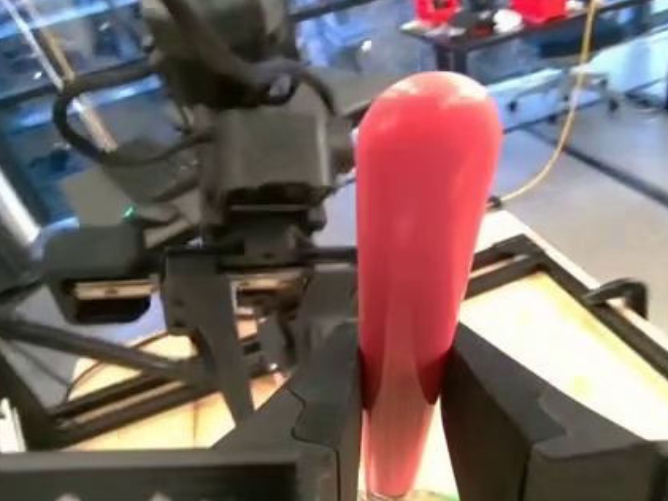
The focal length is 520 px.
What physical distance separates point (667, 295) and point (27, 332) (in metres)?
2.057

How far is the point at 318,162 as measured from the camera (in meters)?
0.209

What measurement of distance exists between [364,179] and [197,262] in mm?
177

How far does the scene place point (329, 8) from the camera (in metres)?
3.507

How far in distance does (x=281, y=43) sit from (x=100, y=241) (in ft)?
0.398

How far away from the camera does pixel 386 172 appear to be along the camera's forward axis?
0.066 meters

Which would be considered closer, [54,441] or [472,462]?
[472,462]

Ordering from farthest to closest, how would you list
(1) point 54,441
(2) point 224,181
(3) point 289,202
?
1. (1) point 54,441
2. (3) point 289,202
3. (2) point 224,181

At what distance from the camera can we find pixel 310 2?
348.8 centimetres

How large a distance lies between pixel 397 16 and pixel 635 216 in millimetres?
2198

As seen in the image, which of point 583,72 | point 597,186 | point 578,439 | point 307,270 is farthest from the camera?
point 583,72

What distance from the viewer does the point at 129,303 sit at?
24.8 centimetres

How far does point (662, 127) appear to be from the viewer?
2996mm

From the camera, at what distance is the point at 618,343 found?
24.42 inches

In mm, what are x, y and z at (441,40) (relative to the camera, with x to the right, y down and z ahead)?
(513, -995, 2435)

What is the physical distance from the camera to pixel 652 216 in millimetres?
2304

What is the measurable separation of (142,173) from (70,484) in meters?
1.341

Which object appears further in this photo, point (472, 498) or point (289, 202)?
point (289, 202)

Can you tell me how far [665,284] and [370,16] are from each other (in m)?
2.630

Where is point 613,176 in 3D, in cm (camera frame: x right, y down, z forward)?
(147.9, -39.1, 266.9)

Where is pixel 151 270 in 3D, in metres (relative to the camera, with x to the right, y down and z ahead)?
(-0.082, 0.009, 0.237)

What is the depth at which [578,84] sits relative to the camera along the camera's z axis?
11.540 feet
